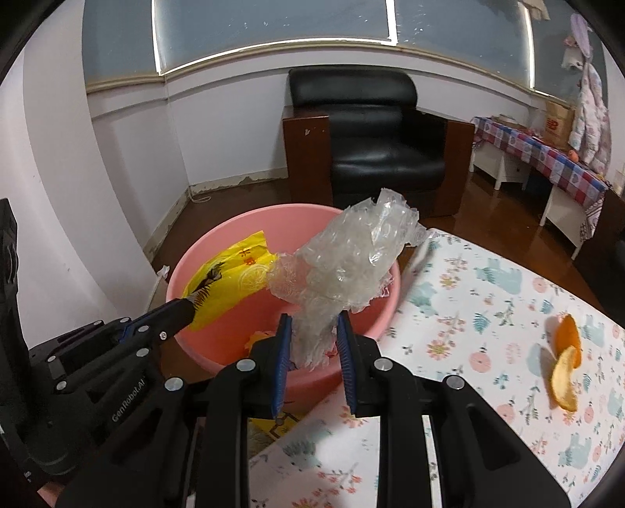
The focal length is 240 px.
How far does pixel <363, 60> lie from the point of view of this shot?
Roughly 45 in from the viewpoint.
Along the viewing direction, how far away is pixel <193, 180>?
Estimated at 64 in.
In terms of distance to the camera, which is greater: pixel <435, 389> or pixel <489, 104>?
The more distant is pixel <489, 104>.
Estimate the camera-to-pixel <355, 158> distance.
I'd estimate 38 in.
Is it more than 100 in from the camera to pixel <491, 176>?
Nope
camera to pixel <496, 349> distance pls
I'd say 7 in.
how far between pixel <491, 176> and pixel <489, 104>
I get 25 in.
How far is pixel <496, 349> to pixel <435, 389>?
They're about 7 in apart.
